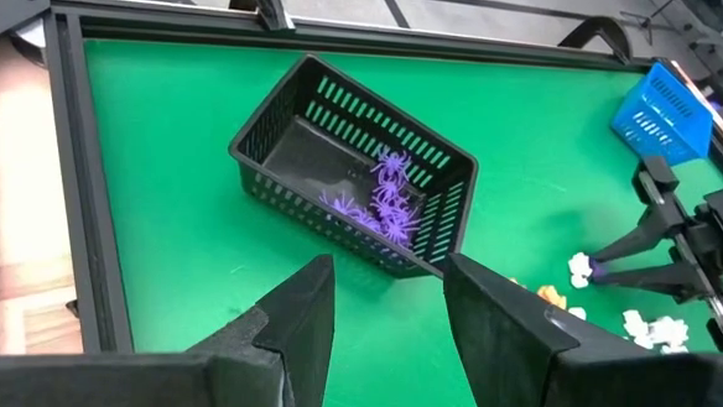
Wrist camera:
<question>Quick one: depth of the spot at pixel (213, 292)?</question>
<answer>22.8 cm</answer>
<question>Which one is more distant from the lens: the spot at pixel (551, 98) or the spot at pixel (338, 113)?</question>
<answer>the spot at pixel (551, 98)</answer>
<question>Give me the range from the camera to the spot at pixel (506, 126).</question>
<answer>45.4 cm</answer>
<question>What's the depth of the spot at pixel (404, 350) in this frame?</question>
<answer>26.5 cm</answer>
